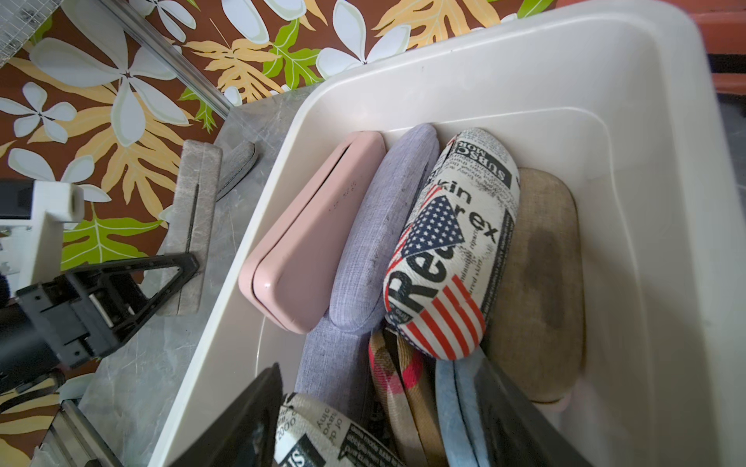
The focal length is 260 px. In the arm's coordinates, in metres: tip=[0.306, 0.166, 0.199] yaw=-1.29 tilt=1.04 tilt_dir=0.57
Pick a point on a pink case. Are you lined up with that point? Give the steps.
Pink case: at (286, 279)
Spot straight below the gripper: (421, 385)
Gap right in the image ≈ -0.065 m
Gap up in the image ≈ 0.051 m
Image right, in the arm's axes = (cos(yaw), sin(yaw)) = (cos(-1.29), sin(-1.29)) = (0.277, -0.961)
Image up, in the arm's axes = (-sin(yaw), cos(yaw)) = (0.961, 0.277)
Move = gap right * image right + gap up * image up = -0.065 * (0.277, -0.961) + 0.051 * (0.961, 0.277) = (0.031, 0.077) m
New position = tip + move = (0.306, 0.166) + (0.031, 0.077) = (0.337, 0.243) m
Distance to move = sqrt(0.031^2 + 0.077^2) = 0.083 m
Lined up (within 0.02 m)? 0.083 >= 0.02, so no
